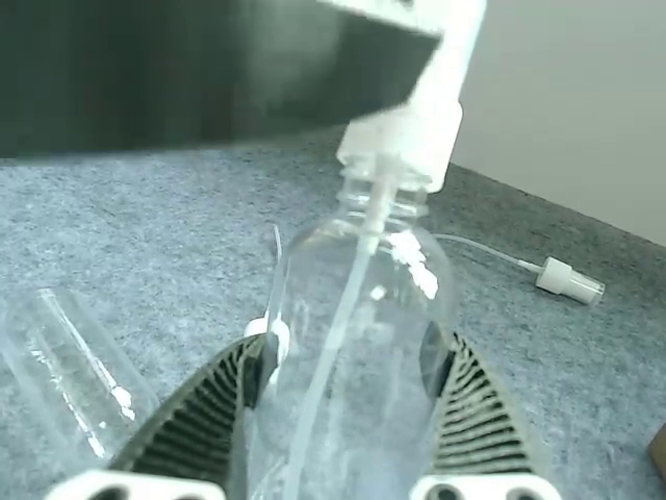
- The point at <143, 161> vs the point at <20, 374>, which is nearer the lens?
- The point at <20, 374>
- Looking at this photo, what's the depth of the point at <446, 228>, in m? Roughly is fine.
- Roughly 0.39 meters
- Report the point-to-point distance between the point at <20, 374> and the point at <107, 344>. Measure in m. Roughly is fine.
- Roughly 0.04 meters
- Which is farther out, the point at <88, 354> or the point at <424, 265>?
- The point at <88, 354>
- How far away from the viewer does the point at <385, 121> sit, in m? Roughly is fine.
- Roughly 0.12 meters
